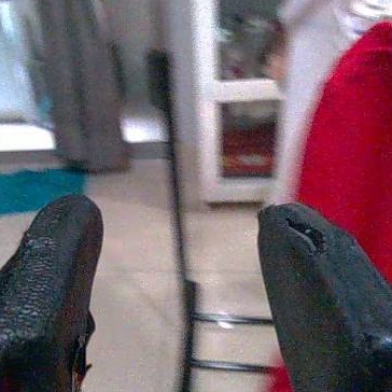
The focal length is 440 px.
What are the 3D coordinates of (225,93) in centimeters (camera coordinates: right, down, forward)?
(8.0, -28.5, 122.2)

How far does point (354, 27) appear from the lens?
68.8cm

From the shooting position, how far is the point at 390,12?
64.7 cm

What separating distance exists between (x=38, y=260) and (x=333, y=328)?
1.83 inches

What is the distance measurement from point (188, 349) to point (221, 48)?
776 millimetres

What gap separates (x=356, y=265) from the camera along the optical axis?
0.245ft

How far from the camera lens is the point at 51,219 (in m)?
0.081

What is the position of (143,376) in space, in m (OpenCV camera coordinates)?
(-0.115, 0.394, 0.956)

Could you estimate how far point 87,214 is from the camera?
86mm

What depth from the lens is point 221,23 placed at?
1163 mm

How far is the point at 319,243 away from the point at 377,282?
12 millimetres

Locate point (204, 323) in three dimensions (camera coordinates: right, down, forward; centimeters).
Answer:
(2.0, 30.7, 107.0)

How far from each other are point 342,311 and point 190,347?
97.3cm

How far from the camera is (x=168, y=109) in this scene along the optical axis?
0.750 m

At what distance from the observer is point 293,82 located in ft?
2.616

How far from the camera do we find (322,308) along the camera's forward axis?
72mm
